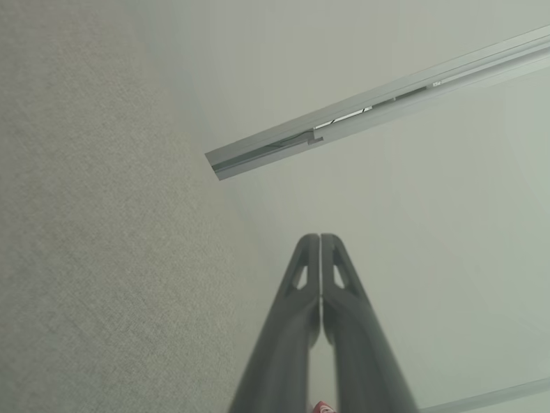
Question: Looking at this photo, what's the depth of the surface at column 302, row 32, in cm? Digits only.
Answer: 65.8

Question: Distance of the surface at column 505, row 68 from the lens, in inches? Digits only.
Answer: 25.0

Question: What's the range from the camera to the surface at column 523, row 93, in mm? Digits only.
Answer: 658

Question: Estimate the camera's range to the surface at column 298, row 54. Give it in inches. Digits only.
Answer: 26.6

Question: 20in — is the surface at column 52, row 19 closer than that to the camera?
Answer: Yes

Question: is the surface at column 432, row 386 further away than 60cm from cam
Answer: Yes

